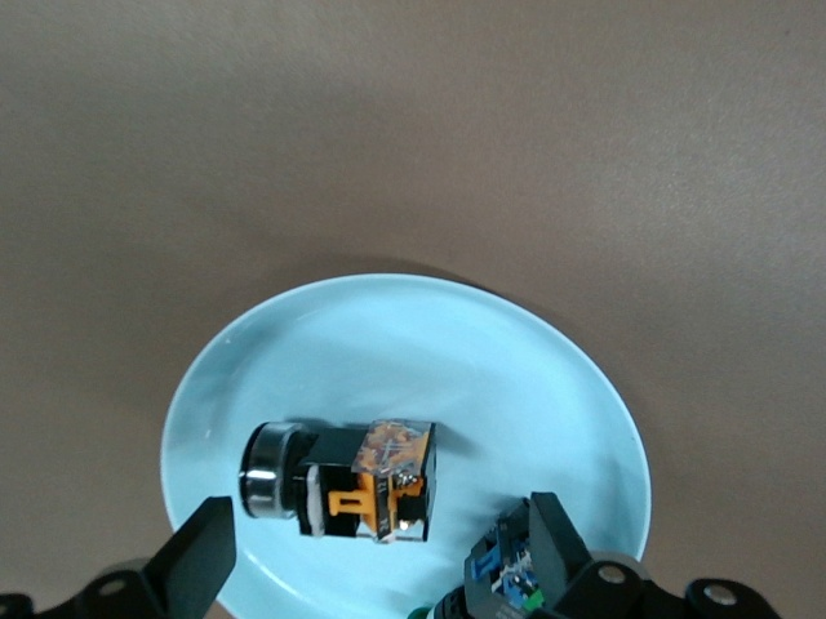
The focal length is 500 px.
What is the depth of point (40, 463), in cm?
22.5
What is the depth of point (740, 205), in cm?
16.1
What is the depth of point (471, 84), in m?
0.159
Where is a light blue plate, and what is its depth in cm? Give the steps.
Position in the image: (359, 348)
Endpoints: (165, 498), (611, 386)
Size in the image = √((611 - 165)² + (498 - 386)²) = 460 px
True size ≈ 17.4 cm
Depth = focal length · true size / size in the image = 500 · 17.4 / 460 = 18.9 cm
